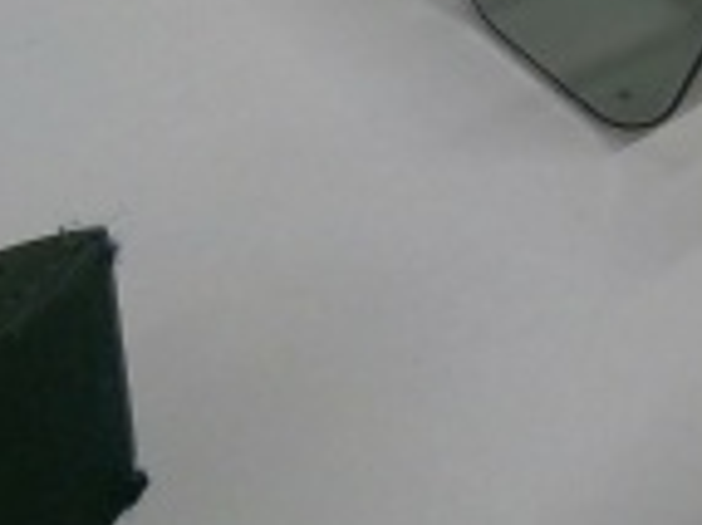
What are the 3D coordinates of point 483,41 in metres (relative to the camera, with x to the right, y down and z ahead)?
(0.029, -0.048, 0.229)

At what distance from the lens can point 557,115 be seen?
0.218 meters

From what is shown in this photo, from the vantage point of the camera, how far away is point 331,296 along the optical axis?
0.580 ft

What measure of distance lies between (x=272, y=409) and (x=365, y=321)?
0.023 meters

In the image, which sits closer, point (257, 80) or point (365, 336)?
point (365, 336)

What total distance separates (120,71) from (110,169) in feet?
0.082

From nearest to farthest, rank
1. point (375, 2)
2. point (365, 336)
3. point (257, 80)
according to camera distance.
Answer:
point (365, 336) → point (257, 80) → point (375, 2)

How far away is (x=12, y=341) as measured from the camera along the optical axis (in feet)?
0.255

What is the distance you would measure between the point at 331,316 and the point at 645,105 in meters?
0.084

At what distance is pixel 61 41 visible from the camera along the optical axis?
20.4cm

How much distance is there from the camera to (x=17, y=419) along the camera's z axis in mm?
79

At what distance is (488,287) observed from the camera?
184 millimetres

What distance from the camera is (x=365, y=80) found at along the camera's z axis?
0.701ft

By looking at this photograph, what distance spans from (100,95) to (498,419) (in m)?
0.091

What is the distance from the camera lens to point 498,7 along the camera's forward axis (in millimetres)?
229

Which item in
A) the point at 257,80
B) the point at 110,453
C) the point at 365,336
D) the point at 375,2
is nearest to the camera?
the point at 110,453

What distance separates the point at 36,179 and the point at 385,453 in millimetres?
72

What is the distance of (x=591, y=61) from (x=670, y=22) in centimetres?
2.2

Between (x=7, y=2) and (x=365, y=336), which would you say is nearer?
(x=365, y=336)

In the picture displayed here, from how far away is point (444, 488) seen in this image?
0.517 feet

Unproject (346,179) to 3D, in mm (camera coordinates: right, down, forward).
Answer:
(0, -15, 194)

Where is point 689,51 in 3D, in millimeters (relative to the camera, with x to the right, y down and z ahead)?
(66, -41, 198)

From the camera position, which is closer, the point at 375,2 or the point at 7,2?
the point at 7,2
